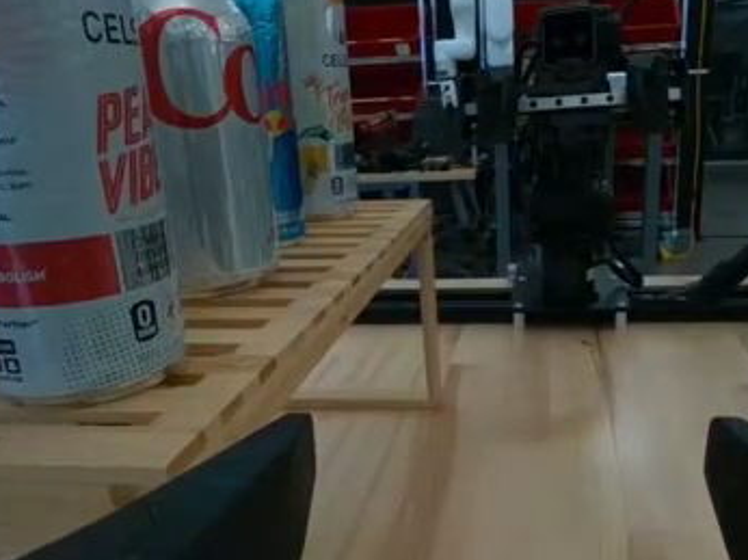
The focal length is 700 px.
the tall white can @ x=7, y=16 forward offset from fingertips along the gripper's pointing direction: 8.2 cm
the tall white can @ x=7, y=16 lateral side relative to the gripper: left
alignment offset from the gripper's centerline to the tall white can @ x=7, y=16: left by 11.8 cm and up by 7.0 cm
